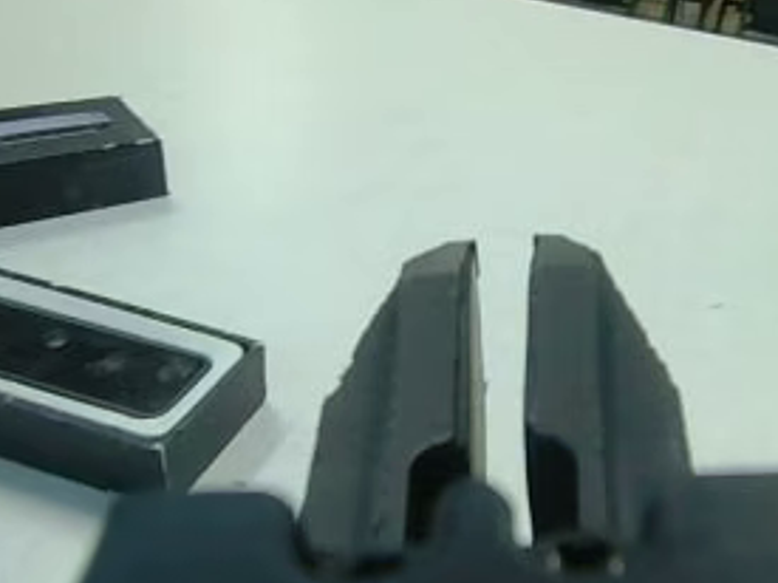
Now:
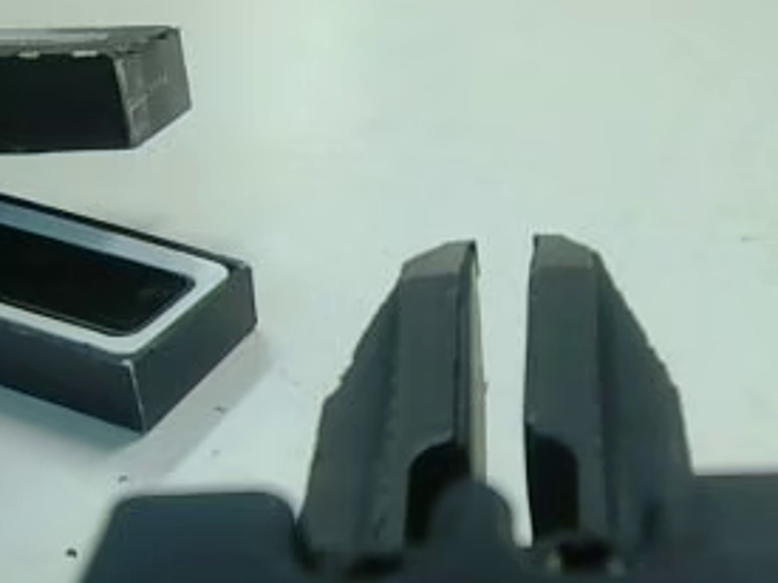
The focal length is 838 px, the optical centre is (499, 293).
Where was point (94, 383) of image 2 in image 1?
[124, 466]
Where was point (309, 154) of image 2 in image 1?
[301, 222]
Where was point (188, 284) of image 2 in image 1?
[205, 364]
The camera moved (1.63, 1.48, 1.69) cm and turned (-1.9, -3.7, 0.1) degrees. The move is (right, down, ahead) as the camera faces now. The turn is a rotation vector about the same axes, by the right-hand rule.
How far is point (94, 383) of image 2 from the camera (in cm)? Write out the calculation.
In image 1: (124, 466)
Lens distortion: small
Without the rotation = (124, 466) rotated by (1.9, 3.7, -0.1) degrees = (190, 434)
Disparity in x = 190 - 94 = 96 px
Pixels from centre = 190 - 499 = -309 px
Depth = (focal length × move right - pixels from centre × move ahead) / disparity = (838 × 1.63 - (-309) × 1.69) / 96 = (1365.94 - (-522.21)) / 96 = 1888.15 / 96 = 19.7 cm
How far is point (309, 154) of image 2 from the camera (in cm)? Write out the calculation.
In image 1: (301, 222)
Lens distortion: small
Without the rotation = (301, 222) rotated by (1.9, 3.7, -0.1) degrees = (357, 195)
Disparity in x = 357 - 309 = 48 px
Pixels from centre = 357 - 499 = -142 px
Depth = (focal length × move right - pixels from centre × move ahead) / disparity = (838 × 1.63 - (-142) × 1.69) / 48 = (1365.94 - (-239.98)) / 48 = 1605.92 / 48 = 33.5 cm
